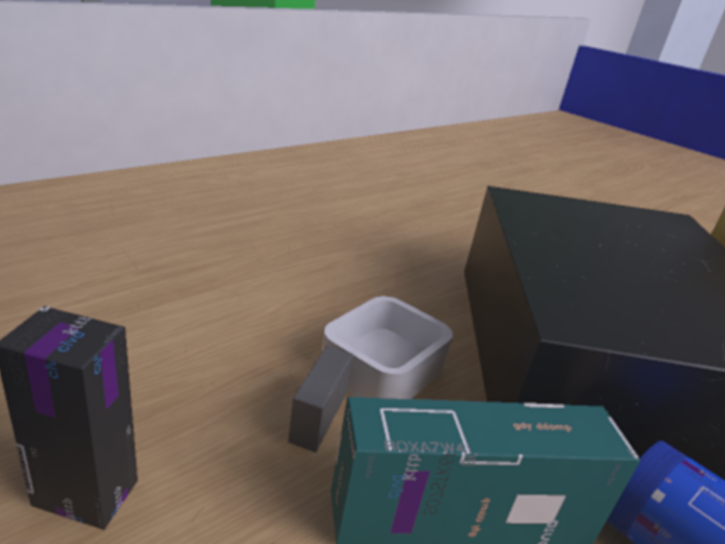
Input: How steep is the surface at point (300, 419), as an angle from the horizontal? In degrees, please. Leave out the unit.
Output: 90
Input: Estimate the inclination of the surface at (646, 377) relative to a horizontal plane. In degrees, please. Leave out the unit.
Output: 90
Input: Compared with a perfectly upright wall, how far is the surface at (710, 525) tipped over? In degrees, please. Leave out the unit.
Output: 48
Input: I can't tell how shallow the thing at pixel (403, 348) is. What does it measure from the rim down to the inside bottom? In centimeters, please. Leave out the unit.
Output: 2.8
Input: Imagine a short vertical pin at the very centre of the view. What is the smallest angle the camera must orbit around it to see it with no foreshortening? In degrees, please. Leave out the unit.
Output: 29
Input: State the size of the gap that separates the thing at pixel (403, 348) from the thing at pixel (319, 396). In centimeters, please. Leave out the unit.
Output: 0.5
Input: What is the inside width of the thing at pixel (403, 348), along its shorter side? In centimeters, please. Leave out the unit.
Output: 6.2
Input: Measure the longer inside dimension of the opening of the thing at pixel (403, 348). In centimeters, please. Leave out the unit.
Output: 7.6
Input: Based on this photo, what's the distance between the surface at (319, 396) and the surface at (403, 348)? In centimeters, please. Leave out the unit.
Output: 13.3
